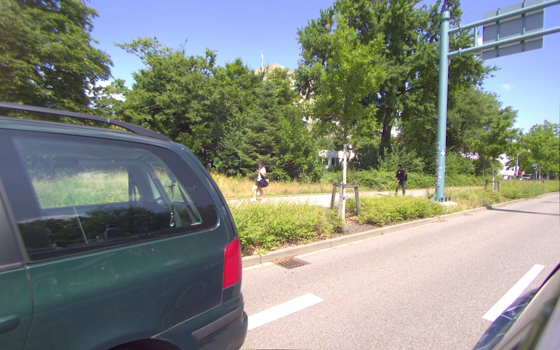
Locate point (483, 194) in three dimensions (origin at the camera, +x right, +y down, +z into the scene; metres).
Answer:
(9.91, 1.05, 13.87)

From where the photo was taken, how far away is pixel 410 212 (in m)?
8.72

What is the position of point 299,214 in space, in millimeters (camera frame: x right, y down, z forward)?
(513, 925, 6455)

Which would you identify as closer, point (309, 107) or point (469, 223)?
point (309, 107)

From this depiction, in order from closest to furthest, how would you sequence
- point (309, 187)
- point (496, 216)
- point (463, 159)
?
point (496, 216) → point (309, 187) → point (463, 159)

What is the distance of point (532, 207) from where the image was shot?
13.2 meters

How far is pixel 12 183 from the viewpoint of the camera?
3.66 ft

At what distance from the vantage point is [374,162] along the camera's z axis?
82.9ft

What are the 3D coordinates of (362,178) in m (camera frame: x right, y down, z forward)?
(5.90, 0.47, 19.75)

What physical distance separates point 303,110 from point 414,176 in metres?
17.2

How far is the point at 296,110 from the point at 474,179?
3131 cm

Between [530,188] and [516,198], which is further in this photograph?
[530,188]

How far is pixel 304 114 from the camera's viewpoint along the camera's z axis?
7978 mm

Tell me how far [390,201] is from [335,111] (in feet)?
11.1

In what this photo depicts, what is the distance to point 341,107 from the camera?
7.62m

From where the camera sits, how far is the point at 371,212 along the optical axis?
774 cm

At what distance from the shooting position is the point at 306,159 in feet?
60.4

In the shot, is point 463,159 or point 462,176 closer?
point 462,176

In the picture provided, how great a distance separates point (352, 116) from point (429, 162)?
66.5ft

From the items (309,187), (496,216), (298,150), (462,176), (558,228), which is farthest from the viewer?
(462,176)

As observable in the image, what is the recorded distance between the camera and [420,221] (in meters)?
8.60

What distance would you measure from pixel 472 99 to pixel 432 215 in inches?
1191

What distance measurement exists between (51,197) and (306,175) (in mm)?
16139
